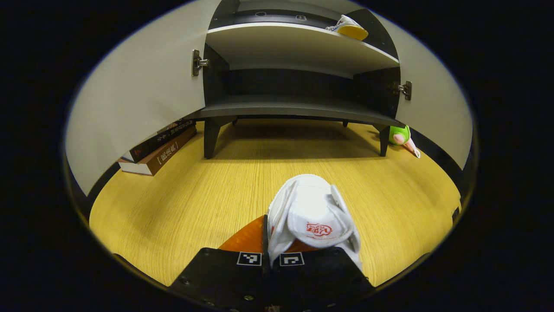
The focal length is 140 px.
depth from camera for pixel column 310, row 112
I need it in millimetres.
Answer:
Approx. 231 millimetres
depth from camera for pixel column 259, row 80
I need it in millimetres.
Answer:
Approx. 420 millimetres
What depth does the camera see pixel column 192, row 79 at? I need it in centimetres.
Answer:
Approx. 16.1 centimetres
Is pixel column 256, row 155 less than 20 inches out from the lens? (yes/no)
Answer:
Yes
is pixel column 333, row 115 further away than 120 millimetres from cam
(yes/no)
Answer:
Yes
